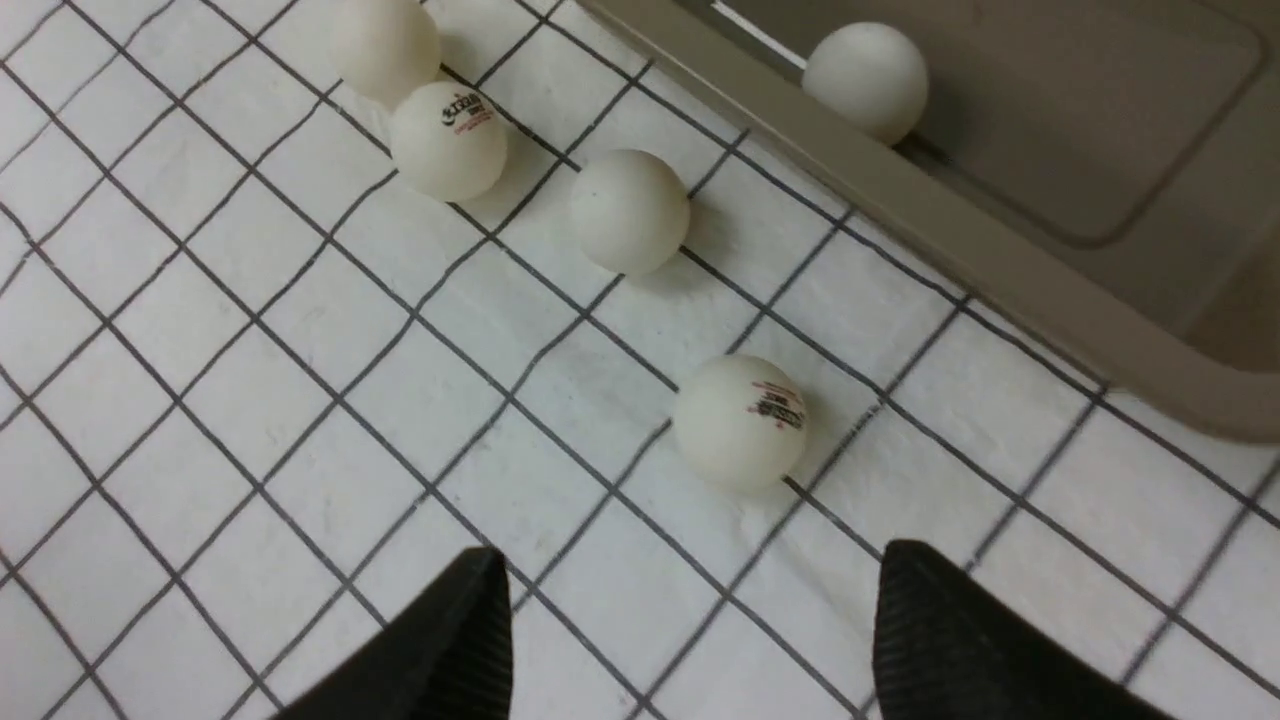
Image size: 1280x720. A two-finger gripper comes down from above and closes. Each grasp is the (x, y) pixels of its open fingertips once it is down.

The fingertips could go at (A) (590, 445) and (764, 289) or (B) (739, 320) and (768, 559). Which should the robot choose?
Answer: B

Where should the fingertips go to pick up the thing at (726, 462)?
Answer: [[651, 465], [837, 404]]

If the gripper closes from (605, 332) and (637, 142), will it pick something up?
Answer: Yes

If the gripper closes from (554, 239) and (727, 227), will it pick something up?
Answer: Yes

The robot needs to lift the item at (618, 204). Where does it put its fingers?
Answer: [[558, 268], [719, 200]]

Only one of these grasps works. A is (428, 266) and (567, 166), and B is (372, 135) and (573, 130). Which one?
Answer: B

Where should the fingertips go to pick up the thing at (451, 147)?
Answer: [[393, 211], [532, 119]]

